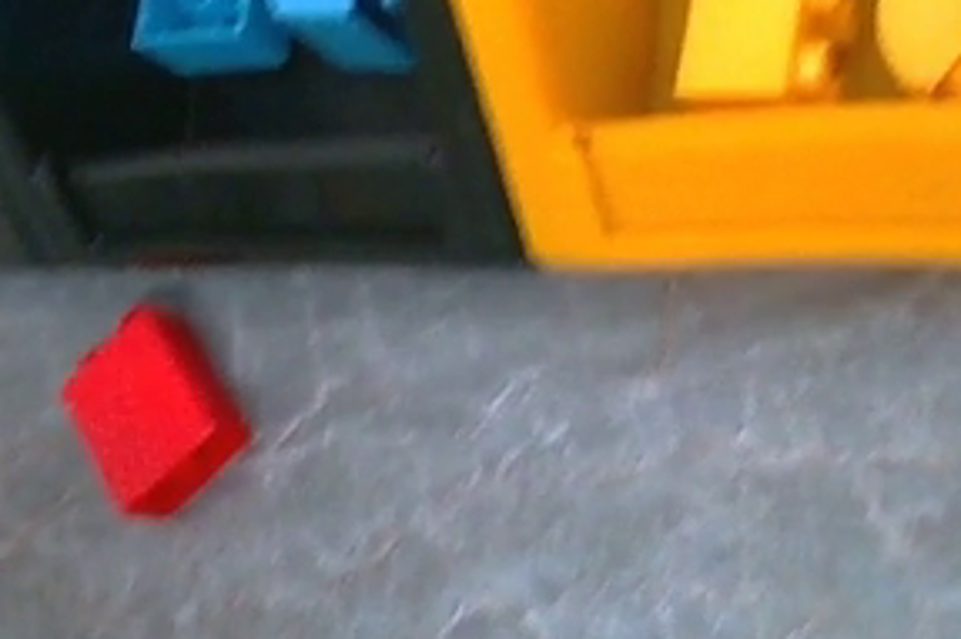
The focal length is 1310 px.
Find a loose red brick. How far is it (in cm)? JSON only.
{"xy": [152, 406], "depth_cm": 29.8}
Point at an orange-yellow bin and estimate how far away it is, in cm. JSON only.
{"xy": [909, 178], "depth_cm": 20.1}
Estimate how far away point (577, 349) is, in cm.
26.7
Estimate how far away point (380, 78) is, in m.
0.302
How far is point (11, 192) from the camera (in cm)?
29.1
